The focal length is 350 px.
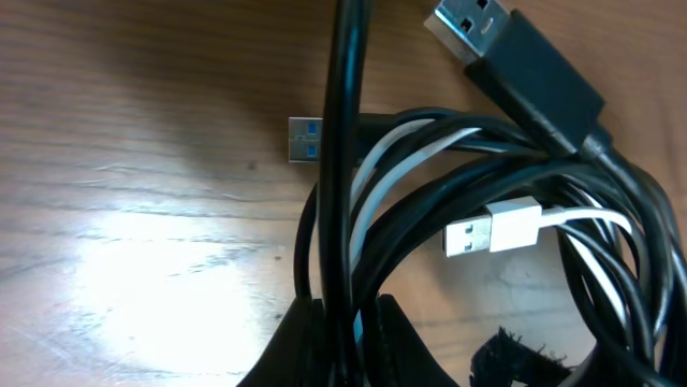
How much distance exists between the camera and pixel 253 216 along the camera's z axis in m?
0.16

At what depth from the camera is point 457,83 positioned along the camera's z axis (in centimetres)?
18.3

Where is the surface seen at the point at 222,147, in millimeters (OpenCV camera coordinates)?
(-53, -20, 149)

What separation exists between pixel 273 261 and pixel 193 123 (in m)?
0.07

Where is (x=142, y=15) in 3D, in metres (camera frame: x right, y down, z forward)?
(-0.074, -0.065, 0.126)

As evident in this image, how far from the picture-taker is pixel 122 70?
0.13 m

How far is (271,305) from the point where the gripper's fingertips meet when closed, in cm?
9.5

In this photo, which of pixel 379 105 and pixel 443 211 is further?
pixel 379 105

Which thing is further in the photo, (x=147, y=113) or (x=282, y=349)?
(x=147, y=113)

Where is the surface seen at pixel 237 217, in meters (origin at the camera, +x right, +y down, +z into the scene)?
(-0.050, 0.011, 0.160)

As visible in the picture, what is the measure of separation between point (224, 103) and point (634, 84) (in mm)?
266

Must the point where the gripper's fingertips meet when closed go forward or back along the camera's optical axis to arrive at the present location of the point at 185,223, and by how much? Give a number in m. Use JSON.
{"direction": "forward", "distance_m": 0.057}

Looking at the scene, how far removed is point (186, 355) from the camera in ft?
0.56

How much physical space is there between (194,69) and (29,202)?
79 mm

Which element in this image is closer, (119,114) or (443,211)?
(443,211)

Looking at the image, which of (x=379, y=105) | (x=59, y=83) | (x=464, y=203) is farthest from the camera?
(x=379, y=105)

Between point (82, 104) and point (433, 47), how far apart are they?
15.2 centimetres

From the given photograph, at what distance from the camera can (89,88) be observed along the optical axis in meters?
0.13

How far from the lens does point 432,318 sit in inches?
8.93

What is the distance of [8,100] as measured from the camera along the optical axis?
0.389 ft

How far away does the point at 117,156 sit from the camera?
0.14m

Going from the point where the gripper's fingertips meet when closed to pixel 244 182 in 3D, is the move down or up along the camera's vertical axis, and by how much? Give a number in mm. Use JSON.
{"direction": "up", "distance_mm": 39}

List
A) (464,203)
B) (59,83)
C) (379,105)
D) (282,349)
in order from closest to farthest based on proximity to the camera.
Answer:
(282,349) → (464,203) → (59,83) → (379,105)

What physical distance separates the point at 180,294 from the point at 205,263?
0.02m

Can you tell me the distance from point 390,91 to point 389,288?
11.1cm

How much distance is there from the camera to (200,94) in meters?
0.14

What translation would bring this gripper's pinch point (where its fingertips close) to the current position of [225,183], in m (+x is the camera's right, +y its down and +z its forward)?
(-0.052, -0.038, 0.058)
